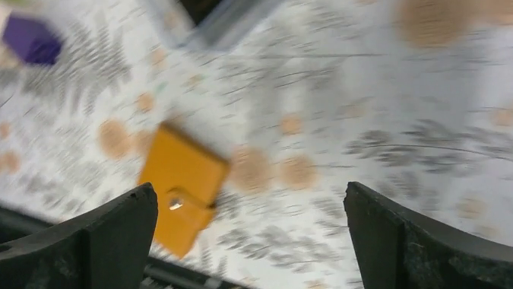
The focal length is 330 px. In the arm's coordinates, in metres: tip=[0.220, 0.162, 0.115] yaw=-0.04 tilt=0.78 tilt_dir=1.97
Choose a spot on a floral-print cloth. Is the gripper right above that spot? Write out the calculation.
Floral-print cloth: at (393, 88)
Spot straight below the gripper: (309, 148)
Error right in the picture ~ 0.056 m
Error up in the picture ~ 0.044 m
Picture right, in the arm's axes = (cos(yaw), sin(yaw)) = (cos(-0.04), sin(-0.04)) = (0.999, -0.040)
Picture up, in the arm's axes = (-sin(yaw), cos(yaw)) = (0.040, 0.999)
Move = error right * picture right + error up * picture up = 0.056 * (0.999, -0.040) + 0.044 * (0.040, 0.999) = (0.058, 0.042) m
Goal = tip + move = (0.220, 0.162) + (0.058, 0.042) = (0.278, 0.204) m
Distance to move = sqrt(0.058**2 + 0.042**2) = 0.072 m
Lined up (within 0.02 m)? 0.072 >= 0.02, so no
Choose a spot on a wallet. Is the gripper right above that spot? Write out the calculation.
Wallet: at (185, 172)
Spot straight below the gripper: (309, 148)
Error right in the picture ~ -0.102 m
Error up in the picture ~ -0.025 m
Picture right, in the arm's axes = (cos(yaw), sin(yaw)) = (cos(-0.04), sin(-0.04)) = (0.999, -0.040)
Picture up, in the arm's axes = (-sin(yaw), cos(yaw)) = (0.040, 0.999)
Move = error right * picture right + error up * picture up = -0.102 * (0.999, -0.040) + (-0.025) * (0.040, 0.999) = (-0.103, -0.021) m
Goal = tip + move = (0.220, 0.162) + (-0.103, -0.021) = (0.117, 0.141) m
Distance to move = sqrt((-0.103)**2 + (-0.021)**2) = 0.105 m
Lined up (within 0.02 m)? 0.105 >= 0.02, so no
